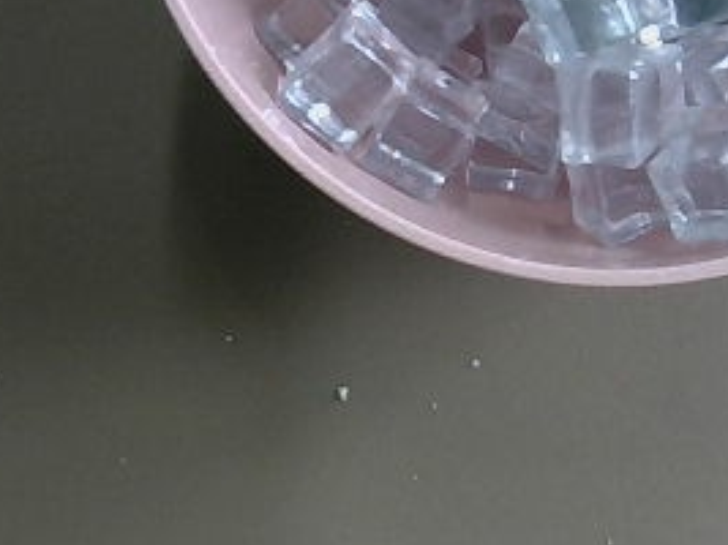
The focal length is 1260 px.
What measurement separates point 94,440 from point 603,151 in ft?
0.541

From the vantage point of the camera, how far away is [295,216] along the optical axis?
0.350 meters

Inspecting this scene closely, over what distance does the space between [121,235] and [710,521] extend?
18.0cm

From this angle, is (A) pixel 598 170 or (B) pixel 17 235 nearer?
(A) pixel 598 170

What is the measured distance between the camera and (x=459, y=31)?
0.291 metres

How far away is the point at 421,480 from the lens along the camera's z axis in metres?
0.345

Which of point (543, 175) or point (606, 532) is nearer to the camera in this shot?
point (543, 175)

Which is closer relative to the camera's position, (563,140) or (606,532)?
(563,140)

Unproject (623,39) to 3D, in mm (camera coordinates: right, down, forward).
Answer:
(55, -50, 267)

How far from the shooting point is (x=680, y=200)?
26.5cm

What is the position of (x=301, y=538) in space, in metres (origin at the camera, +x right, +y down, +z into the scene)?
(-0.017, 0.073, 0.346)

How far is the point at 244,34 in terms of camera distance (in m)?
0.274

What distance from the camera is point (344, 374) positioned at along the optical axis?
347 mm

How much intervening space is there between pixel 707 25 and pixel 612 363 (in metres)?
0.107

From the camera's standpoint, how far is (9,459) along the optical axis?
35.2cm

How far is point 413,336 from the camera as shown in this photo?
1.136ft

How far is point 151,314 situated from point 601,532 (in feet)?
0.451

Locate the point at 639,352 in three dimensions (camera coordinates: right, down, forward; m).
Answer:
(0.076, 0.022, 0.342)

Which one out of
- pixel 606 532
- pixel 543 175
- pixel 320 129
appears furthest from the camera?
pixel 606 532

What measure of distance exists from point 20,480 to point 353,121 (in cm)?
15.0

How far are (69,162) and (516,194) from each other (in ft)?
0.430

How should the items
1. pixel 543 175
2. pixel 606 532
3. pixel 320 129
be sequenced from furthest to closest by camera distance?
pixel 606 532 → pixel 543 175 → pixel 320 129

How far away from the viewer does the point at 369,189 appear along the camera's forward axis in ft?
0.855
